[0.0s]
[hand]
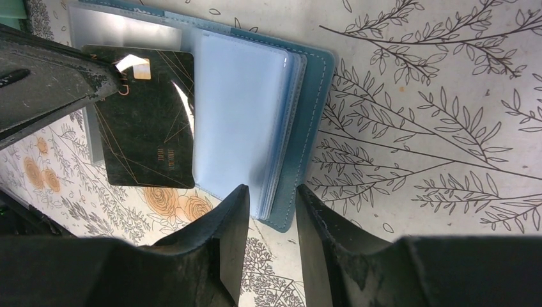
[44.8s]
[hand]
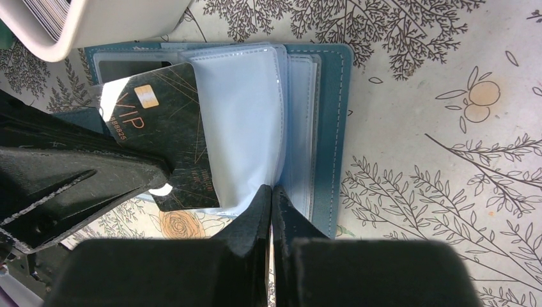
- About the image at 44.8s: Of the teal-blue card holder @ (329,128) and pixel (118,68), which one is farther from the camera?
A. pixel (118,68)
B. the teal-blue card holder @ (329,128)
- A. pixel (118,68)
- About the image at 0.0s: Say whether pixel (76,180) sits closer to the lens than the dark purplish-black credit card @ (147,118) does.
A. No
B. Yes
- A. No
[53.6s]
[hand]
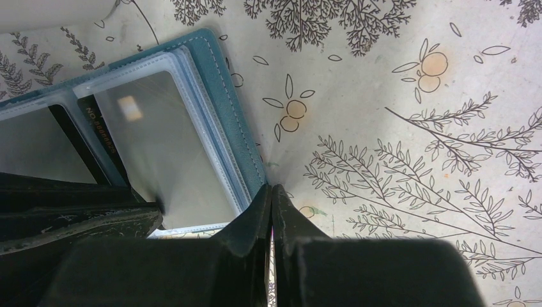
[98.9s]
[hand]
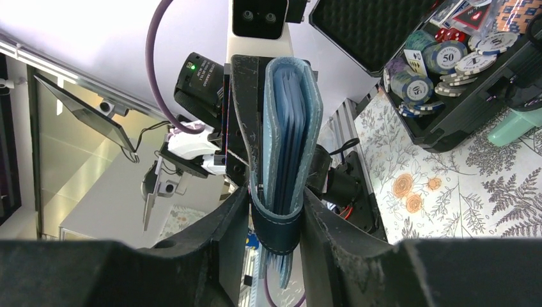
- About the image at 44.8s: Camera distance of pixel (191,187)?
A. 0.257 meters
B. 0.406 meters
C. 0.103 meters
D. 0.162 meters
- D. 0.162 meters
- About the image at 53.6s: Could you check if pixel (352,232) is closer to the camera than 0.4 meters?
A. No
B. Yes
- B. Yes
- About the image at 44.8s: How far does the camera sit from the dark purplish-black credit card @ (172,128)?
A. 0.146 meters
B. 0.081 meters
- A. 0.146 meters
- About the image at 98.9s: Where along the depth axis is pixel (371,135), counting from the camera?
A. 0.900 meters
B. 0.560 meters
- B. 0.560 meters
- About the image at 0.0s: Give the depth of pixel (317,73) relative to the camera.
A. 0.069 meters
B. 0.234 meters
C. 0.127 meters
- C. 0.127 meters
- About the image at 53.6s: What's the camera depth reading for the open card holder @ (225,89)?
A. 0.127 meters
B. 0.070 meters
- A. 0.127 meters
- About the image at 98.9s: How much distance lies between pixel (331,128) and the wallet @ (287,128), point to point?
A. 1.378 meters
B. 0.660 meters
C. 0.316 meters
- B. 0.660 meters
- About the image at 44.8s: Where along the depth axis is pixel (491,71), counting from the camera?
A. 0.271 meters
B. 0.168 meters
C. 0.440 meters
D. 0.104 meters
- D. 0.104 meters
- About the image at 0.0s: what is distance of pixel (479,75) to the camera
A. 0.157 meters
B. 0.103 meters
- B. 0.103 meters
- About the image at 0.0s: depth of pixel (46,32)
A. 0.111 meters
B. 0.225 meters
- B. 0.225 meters
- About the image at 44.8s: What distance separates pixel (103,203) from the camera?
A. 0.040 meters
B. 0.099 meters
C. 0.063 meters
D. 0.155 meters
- D. 0.155 meters
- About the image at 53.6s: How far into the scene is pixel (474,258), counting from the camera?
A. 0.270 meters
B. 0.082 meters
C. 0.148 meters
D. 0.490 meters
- C. 0.148 meters
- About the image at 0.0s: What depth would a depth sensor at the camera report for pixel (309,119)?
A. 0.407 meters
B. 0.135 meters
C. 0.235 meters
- B. 0.135 meters
